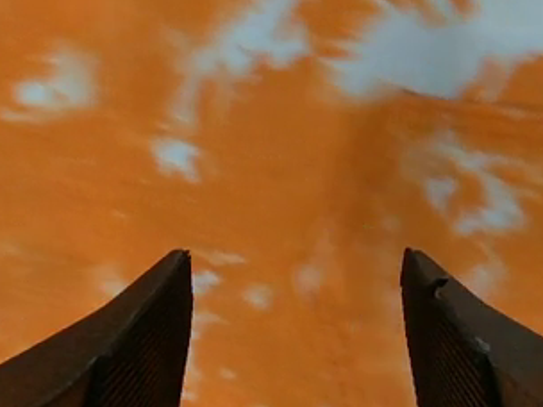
How far does the camera sit from the surface at [447, 207] (cm)? Tell me briefly.
Answer: Maybe 21.4 centimeters.
Please tell me the depth of the surface at [11, 318] as seen from the camera. (Unit: cm) Tell me briefly.
Answer: Its depth is about 23.6 centimeters.
Is the surface at [347, 282] more in the foreground than the surface at [461, 391]?
Answer: No
From the surface at [27, 177], how far is the surface at [347, 282] (cm)? Tell me briefly.
Answer: About 11.0 centimeters apart.
depth from camera for the surface at [27, 177]
(Unit: cm) Tell me briefly.
Answer: It's 23.3 centimeters away.
